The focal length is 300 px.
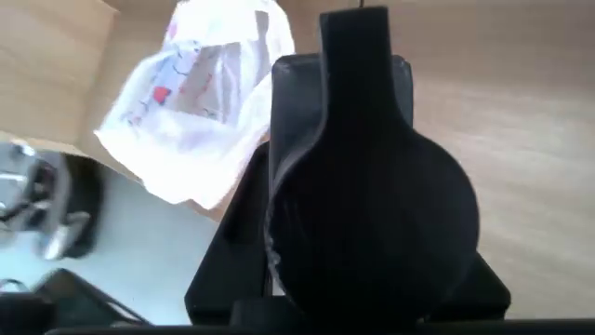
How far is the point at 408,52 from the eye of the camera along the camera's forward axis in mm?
379

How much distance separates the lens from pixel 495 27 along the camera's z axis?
1.112ft

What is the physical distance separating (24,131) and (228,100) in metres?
0.468

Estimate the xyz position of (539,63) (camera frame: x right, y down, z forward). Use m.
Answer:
(0.255, -0.105, 0.312)

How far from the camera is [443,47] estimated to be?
0.360 meters

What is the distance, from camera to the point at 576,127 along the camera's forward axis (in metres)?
0.287

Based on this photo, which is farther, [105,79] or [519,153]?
[105,79]

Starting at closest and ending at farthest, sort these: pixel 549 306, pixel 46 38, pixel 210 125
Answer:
pixel 549 306
pixel 210 125
pixel 46 38

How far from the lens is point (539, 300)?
10.72 inches

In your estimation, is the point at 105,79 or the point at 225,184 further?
the point at 105,79

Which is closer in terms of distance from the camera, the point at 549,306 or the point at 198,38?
the point at 549,306

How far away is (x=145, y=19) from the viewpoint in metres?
0.657

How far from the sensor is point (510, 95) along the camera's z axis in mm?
318

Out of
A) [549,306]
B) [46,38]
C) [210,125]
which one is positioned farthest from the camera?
[46,38]

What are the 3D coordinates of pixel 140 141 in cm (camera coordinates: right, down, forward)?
(-21.8, -3.1, 41.9)

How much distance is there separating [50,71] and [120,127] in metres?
0.356

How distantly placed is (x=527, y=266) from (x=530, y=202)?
0.061m

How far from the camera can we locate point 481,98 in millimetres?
330

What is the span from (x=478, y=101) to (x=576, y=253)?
171 mm

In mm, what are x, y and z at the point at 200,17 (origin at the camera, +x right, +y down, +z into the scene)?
(-142, -217, 443)

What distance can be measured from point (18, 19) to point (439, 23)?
724 millimetres

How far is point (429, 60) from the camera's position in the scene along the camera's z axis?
0.364 meters

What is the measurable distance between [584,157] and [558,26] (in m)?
0.142
